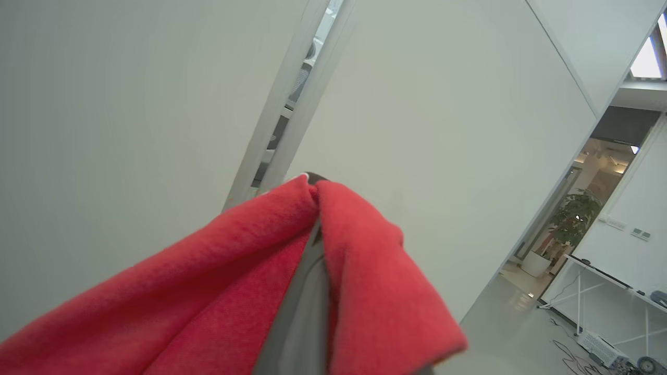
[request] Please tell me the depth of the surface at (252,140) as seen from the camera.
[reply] 0.474 meters
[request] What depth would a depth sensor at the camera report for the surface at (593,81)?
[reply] 0.828 meters
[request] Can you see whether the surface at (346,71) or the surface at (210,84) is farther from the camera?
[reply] the surface at (346,71)
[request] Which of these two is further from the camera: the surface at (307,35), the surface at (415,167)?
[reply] the surface at (415,167)
